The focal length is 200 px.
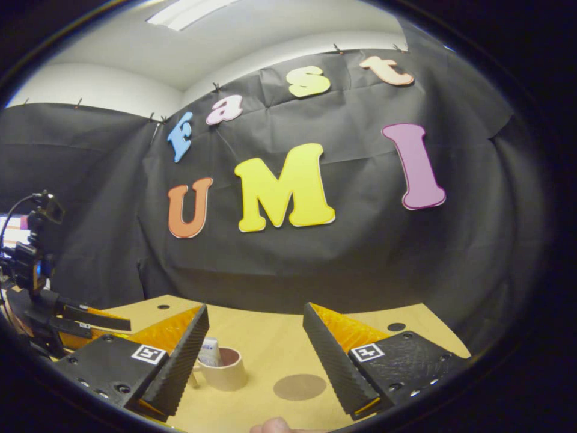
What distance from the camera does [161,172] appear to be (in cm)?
101.2

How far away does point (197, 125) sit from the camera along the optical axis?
942mm

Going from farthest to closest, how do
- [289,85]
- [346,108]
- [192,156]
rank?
[192,156] > [289,85] > [346,108]

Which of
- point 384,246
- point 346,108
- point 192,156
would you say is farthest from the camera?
point 192,156

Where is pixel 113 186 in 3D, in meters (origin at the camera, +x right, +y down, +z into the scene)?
(-1.205, -0.258, 0.905)

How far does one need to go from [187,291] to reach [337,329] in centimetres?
85.3

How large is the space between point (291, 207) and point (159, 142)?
49.34 inches

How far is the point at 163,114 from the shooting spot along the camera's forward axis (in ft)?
4.46

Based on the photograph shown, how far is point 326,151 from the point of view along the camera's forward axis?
1.984 ft

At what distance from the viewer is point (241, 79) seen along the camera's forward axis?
85.4 centimetres

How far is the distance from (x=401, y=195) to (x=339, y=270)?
0.999ft

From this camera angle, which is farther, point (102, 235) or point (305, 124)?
point (102, 235)

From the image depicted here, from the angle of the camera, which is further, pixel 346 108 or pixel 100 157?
pixel 100 157

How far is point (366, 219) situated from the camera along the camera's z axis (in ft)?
1.67

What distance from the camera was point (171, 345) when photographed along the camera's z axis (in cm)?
6.6

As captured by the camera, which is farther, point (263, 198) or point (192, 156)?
point (192, 156)

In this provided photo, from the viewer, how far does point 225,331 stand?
441 mm

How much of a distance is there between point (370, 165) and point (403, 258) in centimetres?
32.0

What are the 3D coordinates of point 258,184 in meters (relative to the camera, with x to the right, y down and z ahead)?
(-0.107, -0.132, 0.676)

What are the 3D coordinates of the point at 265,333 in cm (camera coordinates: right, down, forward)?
(-4.8, 36.9, 44.0)

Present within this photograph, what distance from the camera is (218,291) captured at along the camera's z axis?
657 millimetres

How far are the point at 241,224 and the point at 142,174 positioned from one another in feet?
3.67

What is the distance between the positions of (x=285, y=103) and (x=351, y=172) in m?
0.50
